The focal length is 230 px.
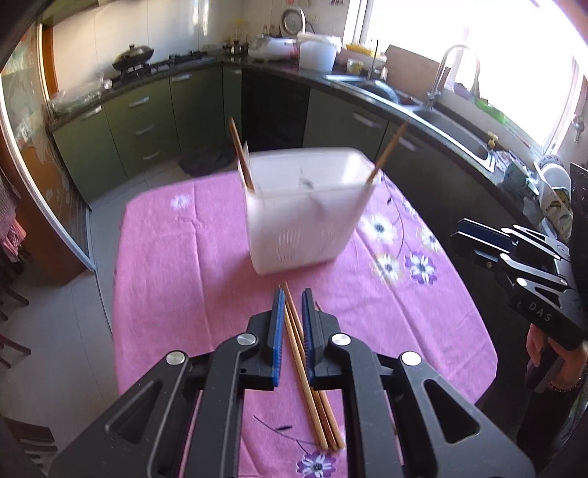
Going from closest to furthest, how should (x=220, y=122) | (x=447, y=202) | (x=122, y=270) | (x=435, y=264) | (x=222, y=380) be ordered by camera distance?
(x=222, y=380) → (x=122, y=270) → (x=435, y=264) → (x=447, y=202) → (x=220, y=122)

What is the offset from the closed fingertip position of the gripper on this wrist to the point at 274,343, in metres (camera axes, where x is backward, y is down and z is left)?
(0.052, 0.004, 0.006)

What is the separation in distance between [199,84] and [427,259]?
1657 mm

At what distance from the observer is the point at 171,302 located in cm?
27.4

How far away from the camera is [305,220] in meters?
0.236

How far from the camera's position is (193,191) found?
406 millimetres

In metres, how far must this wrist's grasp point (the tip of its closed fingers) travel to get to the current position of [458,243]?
0.131

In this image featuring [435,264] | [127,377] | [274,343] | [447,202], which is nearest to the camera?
[274,343]

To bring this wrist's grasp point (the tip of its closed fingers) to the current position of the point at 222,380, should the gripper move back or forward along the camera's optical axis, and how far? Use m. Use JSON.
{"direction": "back", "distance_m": 0.072}

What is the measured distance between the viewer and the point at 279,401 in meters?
0.216

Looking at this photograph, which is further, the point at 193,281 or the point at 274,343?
the point at 193,281

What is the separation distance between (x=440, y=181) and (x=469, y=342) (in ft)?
1.785

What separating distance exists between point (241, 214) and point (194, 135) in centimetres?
150.7

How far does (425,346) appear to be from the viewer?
266 millimetres

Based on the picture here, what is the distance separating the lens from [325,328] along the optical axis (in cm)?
8.8

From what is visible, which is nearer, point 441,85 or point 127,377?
point 127,377

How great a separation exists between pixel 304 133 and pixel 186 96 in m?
0.933

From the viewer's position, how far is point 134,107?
989 mm

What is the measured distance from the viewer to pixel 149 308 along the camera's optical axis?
10.33 inches

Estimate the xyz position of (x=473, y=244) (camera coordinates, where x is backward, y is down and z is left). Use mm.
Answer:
(-128, 3, -134)

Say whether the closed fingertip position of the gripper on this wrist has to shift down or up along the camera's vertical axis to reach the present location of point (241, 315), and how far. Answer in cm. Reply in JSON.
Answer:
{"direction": "down", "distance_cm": 6.2}

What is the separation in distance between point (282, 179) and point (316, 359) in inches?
8.13

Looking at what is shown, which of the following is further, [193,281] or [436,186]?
[436,186]

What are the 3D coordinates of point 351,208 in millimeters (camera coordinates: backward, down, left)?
(-242, -36, -66)

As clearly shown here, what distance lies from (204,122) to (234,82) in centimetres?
41.7

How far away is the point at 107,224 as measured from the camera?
117.3cm

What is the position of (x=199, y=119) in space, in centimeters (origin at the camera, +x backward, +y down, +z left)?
(-141.6, -90.7, 69.5)
